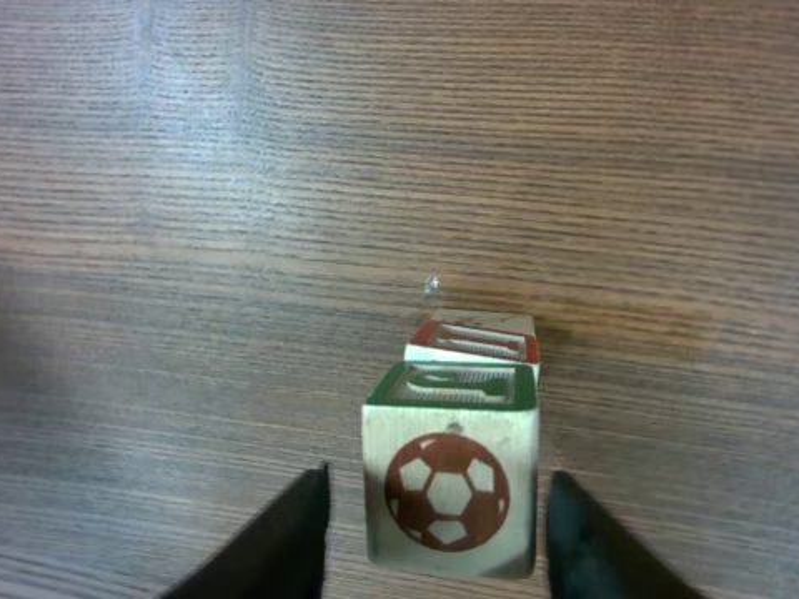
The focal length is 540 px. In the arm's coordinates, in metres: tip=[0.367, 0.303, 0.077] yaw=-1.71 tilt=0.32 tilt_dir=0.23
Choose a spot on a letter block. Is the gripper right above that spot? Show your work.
Letter block: pixel (448, 413)
Spot straight below the gripper: (436, 496)
Offset right in the picture ≈ 0.003 m
Offset up in the picture ≈ 0.017 m
Picture right, in the arm's axes = (cos(yaw), sin(yaw)) = (cos(-1.71), sin(-1.71)) = (-0.139, -0.990)
Picture up, in the arm's axes = (-sin(yaw), cos(yaw)) = (0.990, -0.139)
Move = offset right × picture right + offset up × picture up = 0.003 × (-0.139, -0.990) + 0.017 × (0.990, -0.139) = (0.016, -0.005) m
Goal = tip + move = (0.367, 0.303) + (0.016, -0.005) = (0.383, 0.298) m
Distance to move = √(0.016² + (-0.005)²) = 0.017 m
Lined up (within 0.02 m)? 0.017 < 0.02, so yes
